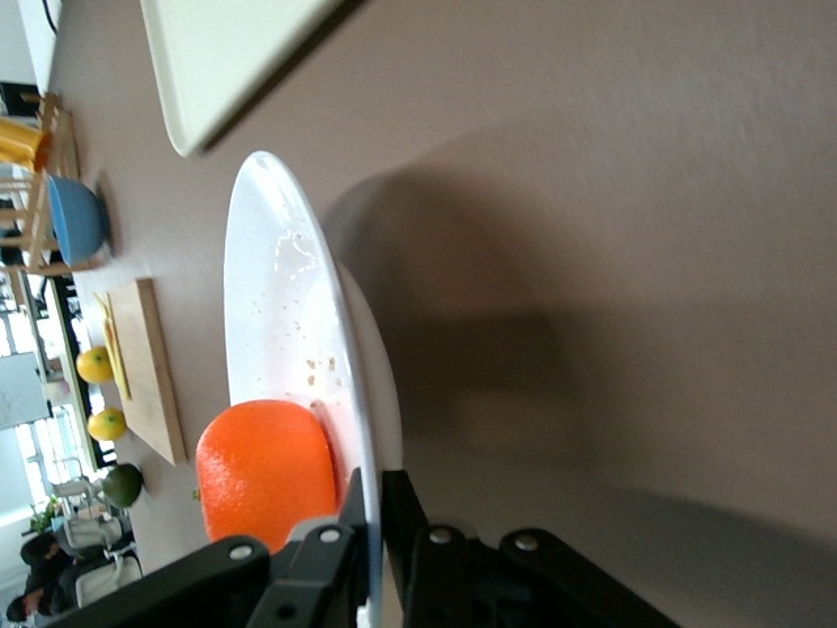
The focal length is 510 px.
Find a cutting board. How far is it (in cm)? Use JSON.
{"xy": [149, 411], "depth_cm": 68.8}
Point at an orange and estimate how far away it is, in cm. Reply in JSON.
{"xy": [263, 457], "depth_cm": 21.2}
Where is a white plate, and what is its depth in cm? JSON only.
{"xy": [304, 339], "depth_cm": 26.1}
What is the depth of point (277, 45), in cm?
26.0
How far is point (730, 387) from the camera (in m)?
0.13
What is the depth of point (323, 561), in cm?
10.8
